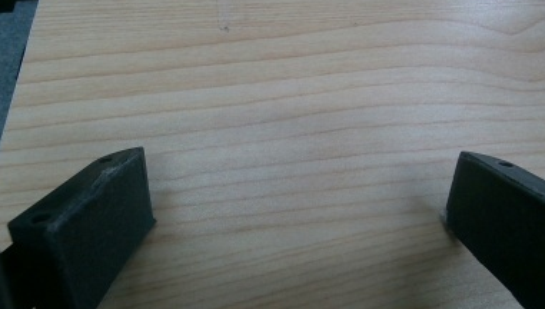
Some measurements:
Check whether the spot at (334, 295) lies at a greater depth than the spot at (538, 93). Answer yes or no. No.
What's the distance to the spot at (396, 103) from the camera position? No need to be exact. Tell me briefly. 5 inches or so.
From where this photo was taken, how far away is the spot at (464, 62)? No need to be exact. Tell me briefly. Somewhere near 5 inches.
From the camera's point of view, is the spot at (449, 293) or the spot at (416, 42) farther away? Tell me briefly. The spot at (416, 42) sits farther back.
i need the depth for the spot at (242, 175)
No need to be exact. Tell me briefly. I'd say 4 inches.
